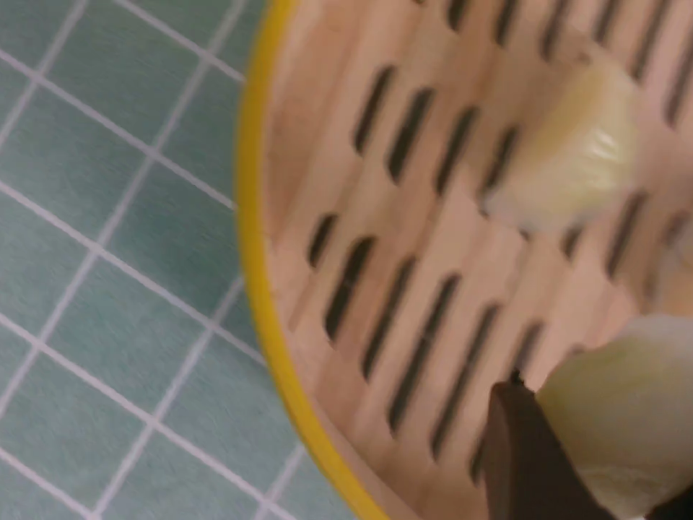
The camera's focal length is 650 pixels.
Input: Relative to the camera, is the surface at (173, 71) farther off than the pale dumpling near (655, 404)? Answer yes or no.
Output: Yes
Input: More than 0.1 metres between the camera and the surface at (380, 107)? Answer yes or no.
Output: Yes
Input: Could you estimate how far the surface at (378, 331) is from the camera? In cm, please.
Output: Its depth is about 21.1 centimetres.
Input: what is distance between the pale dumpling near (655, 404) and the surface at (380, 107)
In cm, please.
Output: About 13.9 centimetres, straight-line.
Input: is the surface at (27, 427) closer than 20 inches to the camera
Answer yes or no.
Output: Yes
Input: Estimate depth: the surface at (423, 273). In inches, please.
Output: That's 8.3 inches.
